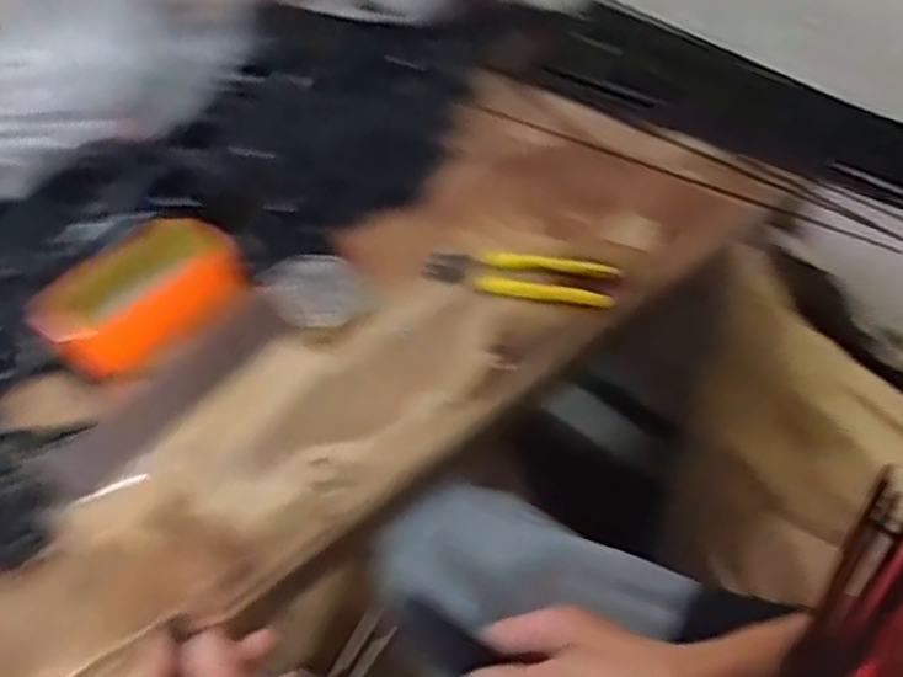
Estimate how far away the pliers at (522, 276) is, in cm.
72.6
